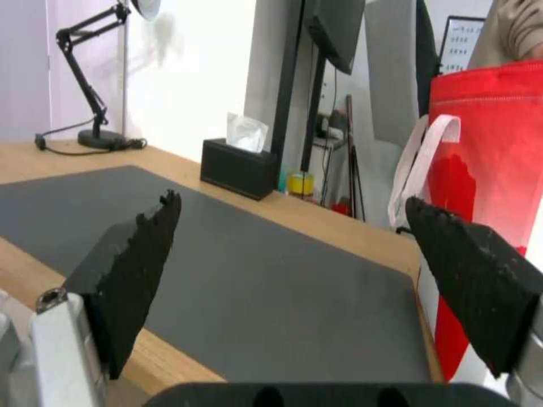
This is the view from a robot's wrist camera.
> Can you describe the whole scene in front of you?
A light wooden table covered by a large dark grey mat lies ahead, with a black desk lamp and a black tissue box standing near its far edge. A red bag with pale handles is on the right, and part of a person's clothing shows at the upper right. My two black gripper fingers are at the sides of the view, and the mat between them looks empty.
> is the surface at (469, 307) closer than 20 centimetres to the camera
Yes.
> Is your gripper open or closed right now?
My gripper is open, with its two dark fingers spread wide apart.
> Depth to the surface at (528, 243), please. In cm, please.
25 centimetres from the camera.
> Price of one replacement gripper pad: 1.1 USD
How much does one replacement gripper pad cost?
1.1 USD
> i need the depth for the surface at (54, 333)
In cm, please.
Maybe 6 centimetres.
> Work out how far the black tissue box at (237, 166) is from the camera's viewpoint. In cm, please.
About 80 centimetres.
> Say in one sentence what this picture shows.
It shows a wooden table with a dark grey mat on it, seen between two black gripper fingers, with some items along the table's far edge and a red bag to the right.
